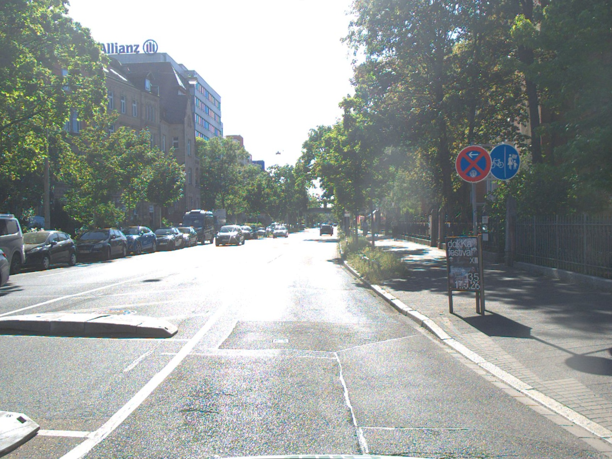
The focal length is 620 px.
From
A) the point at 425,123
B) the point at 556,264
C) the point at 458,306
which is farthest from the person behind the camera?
the point at 425,123

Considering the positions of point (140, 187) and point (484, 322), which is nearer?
point (484, 322)

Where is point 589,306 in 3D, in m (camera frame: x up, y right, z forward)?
(-1.20, 4.63, 10.17)

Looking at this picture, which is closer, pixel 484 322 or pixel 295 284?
pixel 484 322

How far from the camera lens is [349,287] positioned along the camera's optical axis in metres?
15.9

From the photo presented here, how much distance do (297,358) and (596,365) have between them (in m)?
3.26

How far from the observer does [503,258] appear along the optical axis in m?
20.3

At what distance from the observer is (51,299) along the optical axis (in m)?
12.4

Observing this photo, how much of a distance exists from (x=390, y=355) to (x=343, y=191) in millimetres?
29193

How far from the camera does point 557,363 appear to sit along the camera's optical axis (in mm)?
6912

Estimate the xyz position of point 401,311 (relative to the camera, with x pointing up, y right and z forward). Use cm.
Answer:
(-149, 182, 1185)

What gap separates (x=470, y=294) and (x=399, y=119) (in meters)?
15.2

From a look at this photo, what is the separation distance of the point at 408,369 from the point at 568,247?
8860 millimetres

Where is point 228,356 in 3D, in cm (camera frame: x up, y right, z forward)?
(-142, -91, 725)

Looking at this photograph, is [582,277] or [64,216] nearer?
[582,277]

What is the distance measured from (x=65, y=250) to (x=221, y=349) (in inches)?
751

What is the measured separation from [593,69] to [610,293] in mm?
4622

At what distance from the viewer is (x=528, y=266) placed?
55.1ft

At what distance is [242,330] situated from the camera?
923 centimetres

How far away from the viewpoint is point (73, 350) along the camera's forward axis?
298 inches

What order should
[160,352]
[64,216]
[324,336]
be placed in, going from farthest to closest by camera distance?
[64,216] → [324,336] → [160,352]

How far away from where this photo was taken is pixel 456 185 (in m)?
30.7

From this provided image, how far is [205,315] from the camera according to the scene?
34.8 feet
